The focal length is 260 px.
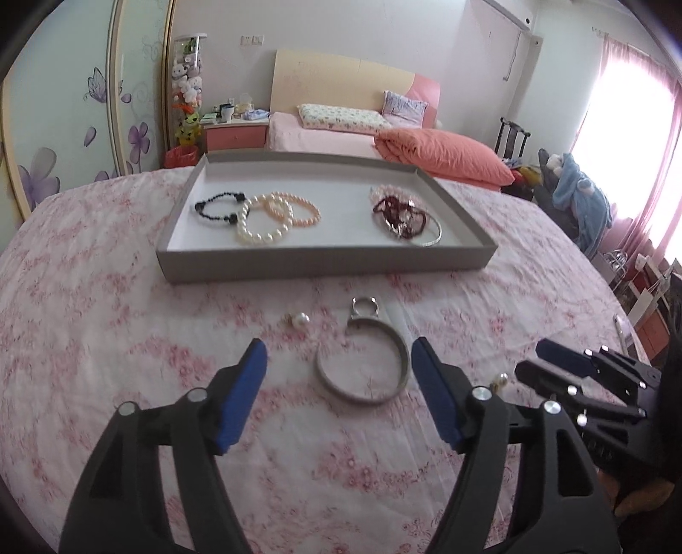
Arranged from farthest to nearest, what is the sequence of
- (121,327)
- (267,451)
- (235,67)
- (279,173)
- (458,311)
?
(235,67)
(279,173)
(458,311)
(121,327)
(267,451)

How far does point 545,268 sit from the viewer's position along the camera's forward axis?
31.7 centimetres

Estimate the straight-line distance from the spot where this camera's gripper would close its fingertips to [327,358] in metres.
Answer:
0.04

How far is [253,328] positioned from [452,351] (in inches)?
5.98

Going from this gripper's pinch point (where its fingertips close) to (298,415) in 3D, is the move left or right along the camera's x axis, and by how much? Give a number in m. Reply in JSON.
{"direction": "left", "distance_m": 0.024}

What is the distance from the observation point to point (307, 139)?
4.478 feet

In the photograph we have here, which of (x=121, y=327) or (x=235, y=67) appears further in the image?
(x=235, y=67)

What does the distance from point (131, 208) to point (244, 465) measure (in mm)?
313

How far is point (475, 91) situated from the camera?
1.95 m

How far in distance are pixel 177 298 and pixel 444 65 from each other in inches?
109.53

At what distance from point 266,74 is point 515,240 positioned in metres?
2.10

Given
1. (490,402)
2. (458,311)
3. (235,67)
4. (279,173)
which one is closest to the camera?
(490,402)

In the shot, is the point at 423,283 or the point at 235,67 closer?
the point at 423,283

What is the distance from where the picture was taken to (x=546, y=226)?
0.46 meters

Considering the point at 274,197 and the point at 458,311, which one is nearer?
the point at 458,311

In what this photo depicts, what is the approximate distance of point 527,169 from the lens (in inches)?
68.60

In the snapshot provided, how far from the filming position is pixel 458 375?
8.1cm

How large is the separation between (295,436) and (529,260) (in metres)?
0.38

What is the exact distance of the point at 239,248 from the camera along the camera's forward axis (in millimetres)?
174

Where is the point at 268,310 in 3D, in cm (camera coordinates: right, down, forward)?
(-5.3, 2.4, 18.6)

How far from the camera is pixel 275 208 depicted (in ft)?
0.90

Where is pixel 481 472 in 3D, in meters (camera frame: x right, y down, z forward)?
(0.033, 0.045, 0.042)

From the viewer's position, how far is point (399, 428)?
0.14 metres

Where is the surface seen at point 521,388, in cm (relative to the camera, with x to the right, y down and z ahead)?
(15.4, 9.4, 16.8)

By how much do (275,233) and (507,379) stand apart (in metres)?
0.24

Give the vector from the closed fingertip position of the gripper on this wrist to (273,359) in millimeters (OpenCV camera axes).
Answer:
(-43, 18, 30)

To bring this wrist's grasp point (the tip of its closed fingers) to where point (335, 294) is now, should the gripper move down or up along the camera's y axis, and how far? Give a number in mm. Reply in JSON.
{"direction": "up", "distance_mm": 21}
